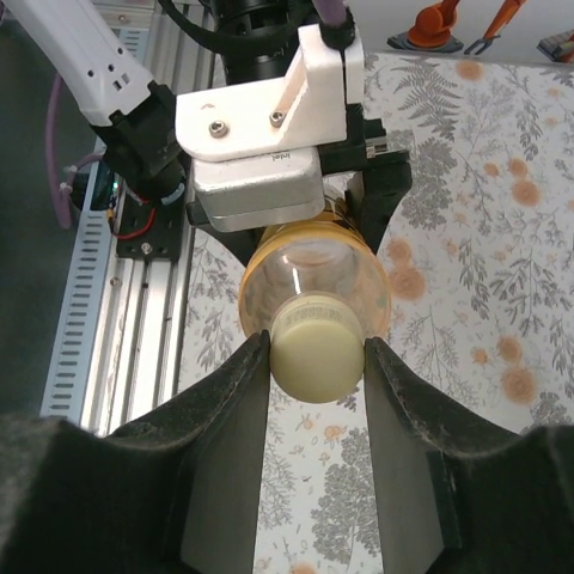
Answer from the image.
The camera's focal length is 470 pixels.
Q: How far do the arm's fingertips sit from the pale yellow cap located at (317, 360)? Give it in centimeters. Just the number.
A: 0.7
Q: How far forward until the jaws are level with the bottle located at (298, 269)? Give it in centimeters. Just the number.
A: 3.5
